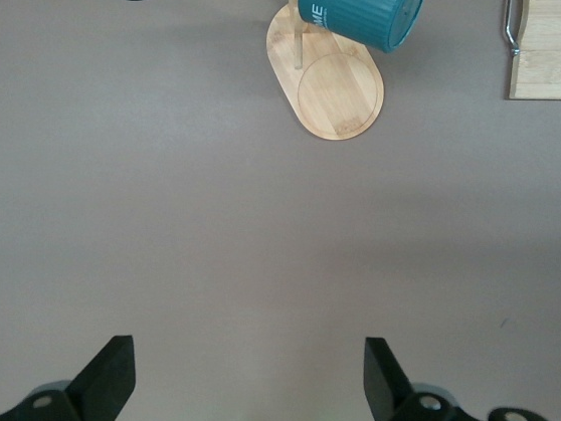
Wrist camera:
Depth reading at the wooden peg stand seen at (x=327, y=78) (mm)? 588 mm
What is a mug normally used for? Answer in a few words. Holding drinks
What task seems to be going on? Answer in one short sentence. A robot gripper seems to be handling a mug on a wooden stand, either hanging it up or taking it off.
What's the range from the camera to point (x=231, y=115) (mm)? 613 mm
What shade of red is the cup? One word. Teal
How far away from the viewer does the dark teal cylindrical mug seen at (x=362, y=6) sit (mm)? 351 mm
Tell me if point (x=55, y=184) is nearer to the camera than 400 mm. no
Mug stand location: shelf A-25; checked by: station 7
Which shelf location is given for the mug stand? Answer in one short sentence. The mug stand's location is shelf A-25.
